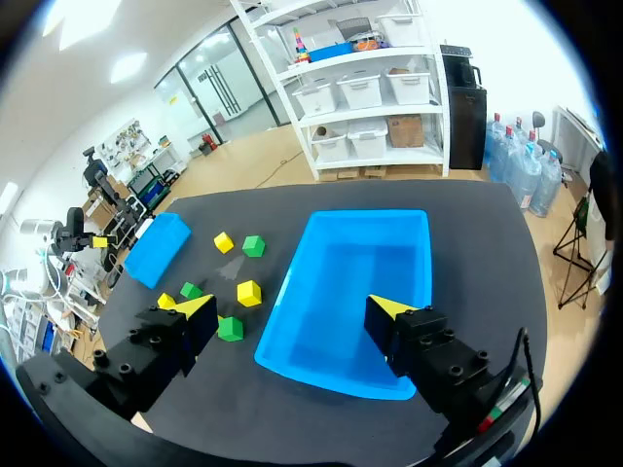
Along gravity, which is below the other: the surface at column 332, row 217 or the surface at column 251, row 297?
the surface at column 251, row 297
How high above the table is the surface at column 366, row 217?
approximately 71mm
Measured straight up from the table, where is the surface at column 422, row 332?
approximately 196mm
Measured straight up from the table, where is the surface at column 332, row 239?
approximately 19mm
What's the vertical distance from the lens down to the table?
approximately 281mm
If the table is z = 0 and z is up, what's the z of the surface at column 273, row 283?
approximately 0mm
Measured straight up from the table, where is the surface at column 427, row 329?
approximately 196mm
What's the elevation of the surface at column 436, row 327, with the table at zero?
approximately 194mm
